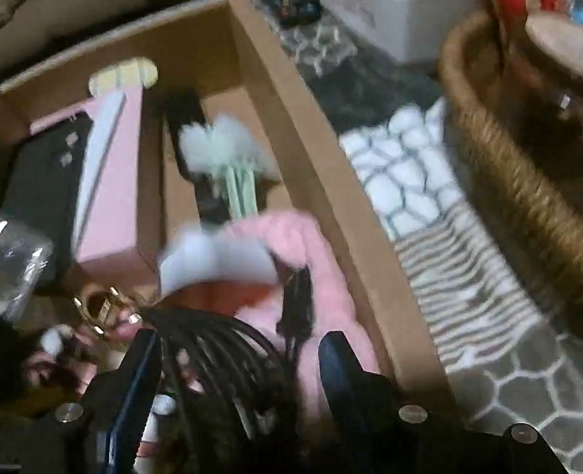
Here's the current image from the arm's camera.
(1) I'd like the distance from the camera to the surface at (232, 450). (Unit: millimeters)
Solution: I'd estimate 109 millimeters.
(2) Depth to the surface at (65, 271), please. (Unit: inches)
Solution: Close to 7.3 inches.
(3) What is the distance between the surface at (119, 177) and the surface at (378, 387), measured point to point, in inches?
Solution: I'd say 8.1 inches.
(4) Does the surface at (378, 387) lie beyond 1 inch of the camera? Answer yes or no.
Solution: yes
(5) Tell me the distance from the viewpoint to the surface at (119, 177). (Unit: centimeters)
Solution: The depth is 23.0 centimeters.
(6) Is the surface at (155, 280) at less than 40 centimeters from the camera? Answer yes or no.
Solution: yes
